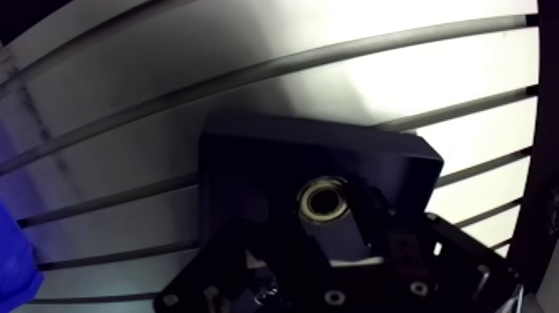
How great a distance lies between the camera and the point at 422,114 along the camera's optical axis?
17.7 centimetres

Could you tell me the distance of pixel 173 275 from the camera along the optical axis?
0.23m

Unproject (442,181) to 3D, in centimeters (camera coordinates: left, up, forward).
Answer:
(-12.1, -1.5, 19.8)

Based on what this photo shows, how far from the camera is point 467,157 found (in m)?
0.19

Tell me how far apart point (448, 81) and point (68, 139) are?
0.777ft

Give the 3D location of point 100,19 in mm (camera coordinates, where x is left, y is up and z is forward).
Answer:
(88, 74, 140)

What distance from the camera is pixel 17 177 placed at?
0.607ft

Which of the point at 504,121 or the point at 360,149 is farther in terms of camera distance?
the point at 504,121

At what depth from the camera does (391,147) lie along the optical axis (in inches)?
5.99

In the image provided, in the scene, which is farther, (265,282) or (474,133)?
(265,282)

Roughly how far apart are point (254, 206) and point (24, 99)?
16.1cm

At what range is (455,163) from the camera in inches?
7.39

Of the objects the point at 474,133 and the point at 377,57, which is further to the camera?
the point at 474,133

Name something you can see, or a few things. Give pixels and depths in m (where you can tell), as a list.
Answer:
- black tray (249, 158): 0.156 m
- metal ring bearing (323, 200)

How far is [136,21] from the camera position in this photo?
0.478 ft

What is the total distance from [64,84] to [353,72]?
0.16 meters

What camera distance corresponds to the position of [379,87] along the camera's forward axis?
0.16 m

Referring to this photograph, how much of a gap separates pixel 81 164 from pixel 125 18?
96 millimetres
